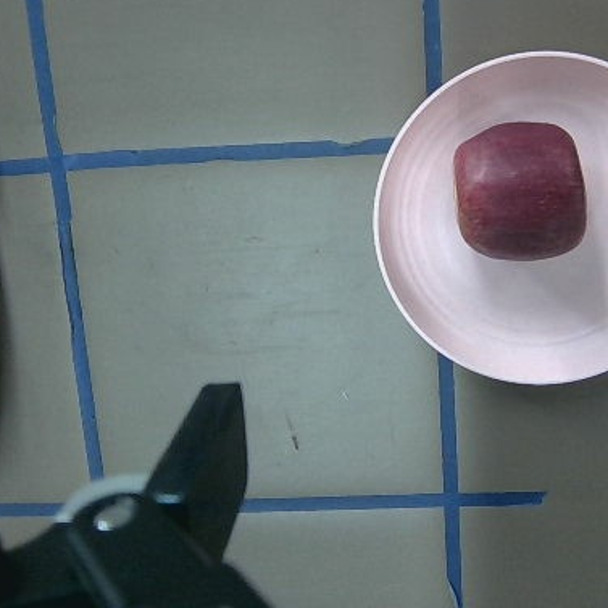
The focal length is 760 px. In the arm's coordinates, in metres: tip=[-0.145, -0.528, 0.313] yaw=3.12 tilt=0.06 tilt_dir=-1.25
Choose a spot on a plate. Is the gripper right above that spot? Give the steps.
Plate: pixel (571, 316)
Spot straight below the gripper: (456, 222)
Error right in the picture ≈ 0.071 m
Error up in the picture ≈ -0.069 m
Picture right, in the arm's axes = (cos(yaw), sin(yaw)) = (cos(3.12), sin(3.12)) = (-1.000, 0.022)
Picture up, in the arm's axes = (-sin(yaw), cos(yaw)) = (-0.022, -1.000)
Move = error right × picture right + error up × picture up = 0.071 × (-1.000, 0.022) + (-0.069) × (-0.022, -1.000) = (-0.069, 0.071) m
New position = tip + move = (-0.145, -0.528) + (-0.069, 0.071) = (-0.214, -0.457) m
Length of the move = √((-0.069)² + 0.071²) = 0.099 m
Lined up (within 0.02 m)? 0.099 ≥ 0.02, so no
